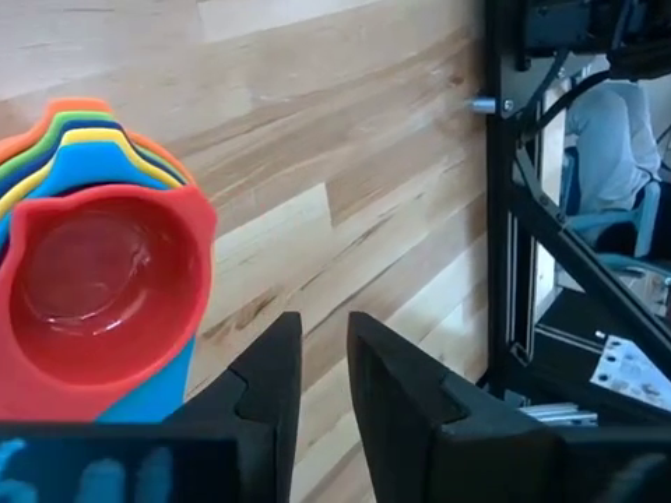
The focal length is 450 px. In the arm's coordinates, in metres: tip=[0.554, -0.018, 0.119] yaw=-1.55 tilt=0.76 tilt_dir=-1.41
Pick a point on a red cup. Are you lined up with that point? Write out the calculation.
Red cup: pixel (104, 285)
Spot straight below the gripper: (197, 280)
Gap right in the picture ≈ -0.025 m
Gap up in the picture ≈ 0.000 m
Picture right, in the arm's axes = (cos(yaw), sin(yaw)) = (cos(-1.55), sin(-1.55)) = (0.021, -1.000)
Picture up, in the arm's axes = (-sin(yaw), cos(yaw)) = (1.000, 0.021)
Move = gap right × picture right + gap up × picture up = -0.025 × (0.021, -1.000) + 0.000 × (1.000, 0.021) = (-0.001, 0.025) m
Target = tip + move = (0.554, -0.018) + (-0.001, 0.025) = (0.553, 0.007) m
Length of the move = √((-0.001)² + 0.025²) = 0.025 m
Lined up (within 0.02 m)? 0.025 ≥ 0.02, so no
